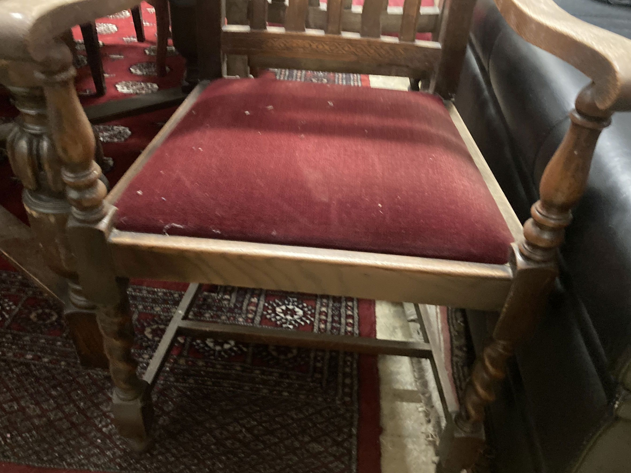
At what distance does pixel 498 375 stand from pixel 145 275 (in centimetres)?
51

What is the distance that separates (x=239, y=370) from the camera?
105 centimetres

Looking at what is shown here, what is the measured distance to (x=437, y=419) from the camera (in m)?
0.98

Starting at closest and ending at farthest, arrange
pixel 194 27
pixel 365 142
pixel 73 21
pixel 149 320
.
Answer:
pixel 73 21
pixel 365 142
pixel 149 320
pixel 194 27

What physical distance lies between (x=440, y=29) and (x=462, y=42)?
0.19ft

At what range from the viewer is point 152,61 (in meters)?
2.43

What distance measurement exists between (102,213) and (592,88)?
1.85 ft

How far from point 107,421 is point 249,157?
59 centimetres

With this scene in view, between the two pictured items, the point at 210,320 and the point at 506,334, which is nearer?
the point at 506,334

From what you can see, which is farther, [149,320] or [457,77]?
[149,320]

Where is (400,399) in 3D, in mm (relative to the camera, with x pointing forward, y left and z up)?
(1022, -172, -331)

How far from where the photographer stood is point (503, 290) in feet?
2.09

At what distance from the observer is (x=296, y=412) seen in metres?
0.98

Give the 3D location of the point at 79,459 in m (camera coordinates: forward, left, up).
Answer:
(0.87, 0.41, -0.39)

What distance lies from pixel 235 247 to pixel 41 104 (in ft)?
1.18

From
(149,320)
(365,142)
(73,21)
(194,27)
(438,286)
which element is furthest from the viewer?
(194,27)

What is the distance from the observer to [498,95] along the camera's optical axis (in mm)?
1084

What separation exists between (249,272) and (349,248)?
132 mm

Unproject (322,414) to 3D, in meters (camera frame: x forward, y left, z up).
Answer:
(0.98, -0.01, -0.35)

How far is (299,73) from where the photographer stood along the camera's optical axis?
235cm

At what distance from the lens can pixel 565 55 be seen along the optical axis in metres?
0.53

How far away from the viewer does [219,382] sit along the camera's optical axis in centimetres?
103

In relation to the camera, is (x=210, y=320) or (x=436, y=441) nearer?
(x=436, y=441)
